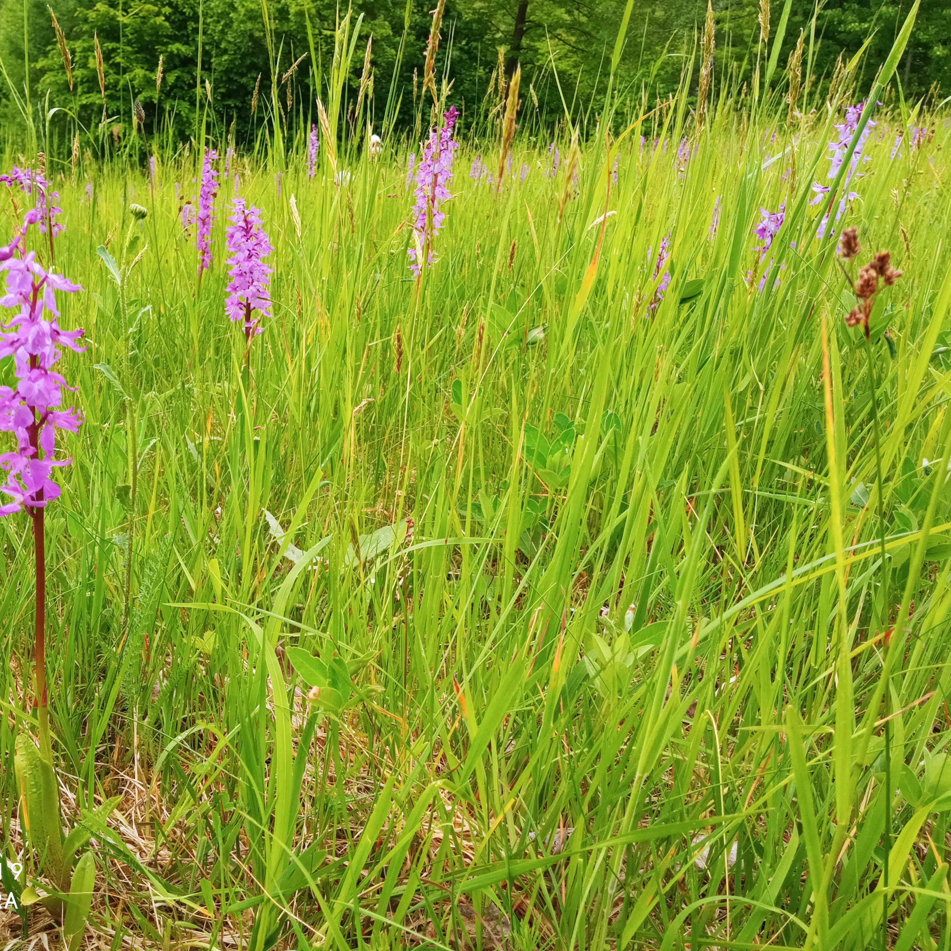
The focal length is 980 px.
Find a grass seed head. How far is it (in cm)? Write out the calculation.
Location: (62, 50)
Edges: (50, 6), (73, 91)
Size in the image = sqrt((73 - 50)^2 + (91 - 6)^2) = 88 px
Real size ≈ 4.6 cm
Distance = focal length * real size / size in the image = 980 * 4.6 / 88 = 51.2 cm
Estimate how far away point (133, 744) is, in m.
0.375
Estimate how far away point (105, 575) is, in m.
0.421
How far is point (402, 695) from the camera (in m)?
0.374
